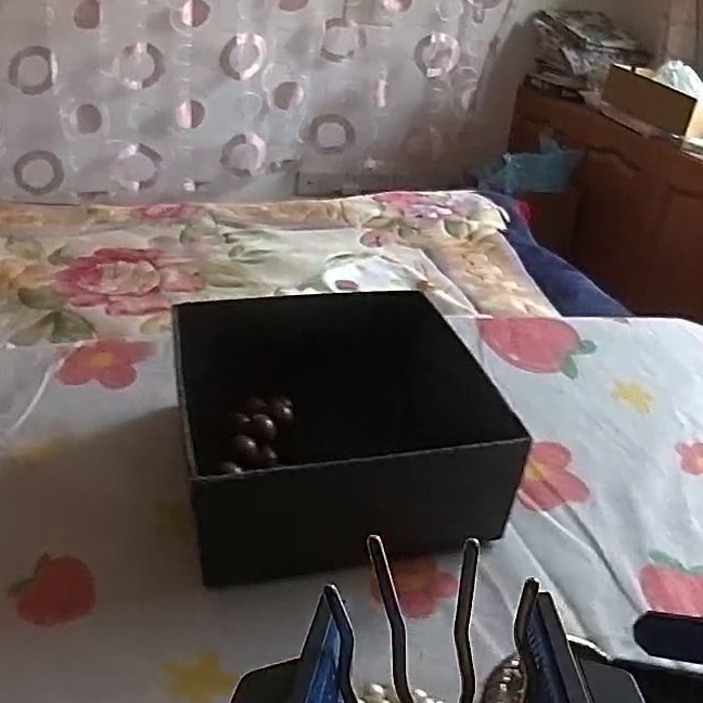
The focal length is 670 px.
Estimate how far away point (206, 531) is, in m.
0.218
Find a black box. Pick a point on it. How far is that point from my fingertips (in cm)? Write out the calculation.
Where the fingertips would meet: pixel (437, 620), depth ≈ 13.1 cm
Black box: pixel (436, 459), depth ≈ 23.7 cm
Ahead = object depth - fingertip depth = 23.7 - 13.1 = 10.6 cm
Right of the fingertips ≈ 0.0 cm
Down from the fingertips ≈ -3.0 cm
Distance = √(ahead² + right² + down²) = √(10.6² + 0.0² + (-3.0)²) = 11.0 cm
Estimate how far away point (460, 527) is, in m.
0.268
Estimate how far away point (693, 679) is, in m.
0.177
